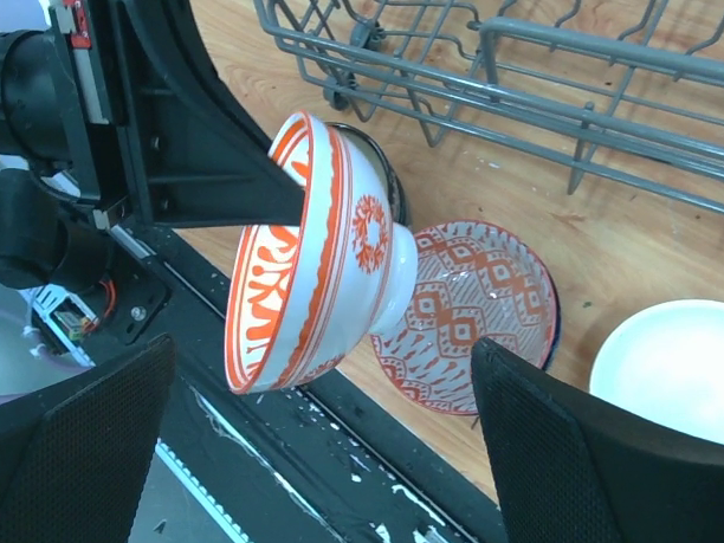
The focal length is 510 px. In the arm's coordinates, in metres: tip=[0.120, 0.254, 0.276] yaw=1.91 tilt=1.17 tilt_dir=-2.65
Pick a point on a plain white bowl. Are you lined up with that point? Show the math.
Plain white bowl: at (703, 367)
Where the gripper would land if lowered straight down: (437, 388)
Offset right in the image ≈ 0.160 m
Offset up in the image ≈ 0.012 m
Image right, in the arm's axes = (cos(yaw), sin(yaw)) = (cos(1.91), sin(1.91)) = (-0.333, 0.943)
Image up, in the arm's axes = (-sin(yaw), cos(yaw)) = (-0.943, -0.333)
Move = offset right × image right + offset up × image up = 0.160 × (-0.333, 0.943) + 0.012 × (-0.943, -0.333) = (-0.065, 0.147) m
New position = tip + move = (0.120, 0.254) + (-0.065, 0.147) = (0.055, 0.401) m
Length of the move = √((-0.065)² + 0.147²) = 0.161 m
Lined up (within 0.02 m)? 0.161 ≥ 0.02, so no
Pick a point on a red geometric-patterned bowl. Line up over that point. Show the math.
Red geometric-patterned bowl: at (484, 296)
Where the gripper would land if lowered straight down: (437, 388)
Offset right in the image ≈ 0.031 m
Offset up in the image ≈ 0.062 m
Image right, in the arm's axes = (cos(yaw), sin(yaw)) = (cos(1.91), sin(1.91)) = (-0.333, 0.943)
Image up, in the arm's axes = (-sin(yaw), cos(yaw)) = (-0.943, -0.333)
Move = offset right × image right + offset up × image up = 0.031 × (-0.333, 0.943) + 0.062 × (-0.943, -0.333) = (-0.069, 0.009) m
New position = tip + move = (0.120, 0.254) + (-0.069, 0.009) = (0.051, 0.263) m
Length of the move = √((-0.069)² + 0.009²) = 0.070 m
Lined up to begin with (within 0.02 m)? 0.070 ≥ 0.02, so no
